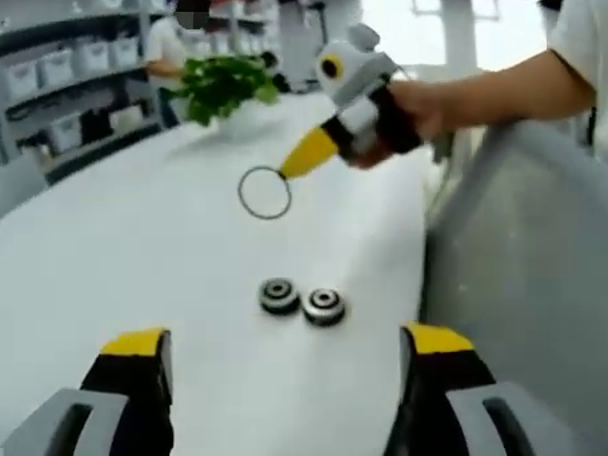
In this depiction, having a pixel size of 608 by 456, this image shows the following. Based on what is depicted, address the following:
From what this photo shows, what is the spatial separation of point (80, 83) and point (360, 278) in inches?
111.22

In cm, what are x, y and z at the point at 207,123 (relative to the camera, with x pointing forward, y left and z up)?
(84.8, 31.5, 34.1)

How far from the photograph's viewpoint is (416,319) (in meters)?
0.261

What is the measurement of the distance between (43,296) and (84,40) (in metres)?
2.671

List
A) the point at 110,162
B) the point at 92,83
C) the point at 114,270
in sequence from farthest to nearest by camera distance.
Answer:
the point at 92,83 > the point at 110,162 > the point at 114,270

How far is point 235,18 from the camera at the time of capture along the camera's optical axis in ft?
8.896

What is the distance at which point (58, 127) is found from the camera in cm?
145.9

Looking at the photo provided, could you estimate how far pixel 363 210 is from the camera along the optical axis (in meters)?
0.448

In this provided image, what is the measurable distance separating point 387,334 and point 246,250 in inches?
8.56

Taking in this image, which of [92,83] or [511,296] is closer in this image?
[511,296]

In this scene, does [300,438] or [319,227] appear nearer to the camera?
[300,438]

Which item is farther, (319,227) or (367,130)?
(319,227)

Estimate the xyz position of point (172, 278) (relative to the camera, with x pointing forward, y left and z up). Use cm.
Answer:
(33.8, 16.9, -6.8)

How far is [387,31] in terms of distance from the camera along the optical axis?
12.871ft

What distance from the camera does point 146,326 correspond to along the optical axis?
268 millimetres

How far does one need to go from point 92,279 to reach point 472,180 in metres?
0.540

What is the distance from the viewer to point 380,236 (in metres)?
0.385

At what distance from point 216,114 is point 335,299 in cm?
76.4

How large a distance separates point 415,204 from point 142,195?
1.891 ft

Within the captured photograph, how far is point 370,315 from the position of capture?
0.900ft

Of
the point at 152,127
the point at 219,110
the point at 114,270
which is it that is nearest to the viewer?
the point at 114,270

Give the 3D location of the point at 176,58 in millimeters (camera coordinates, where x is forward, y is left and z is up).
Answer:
(1311, 728, 979)

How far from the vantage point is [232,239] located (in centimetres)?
40.5
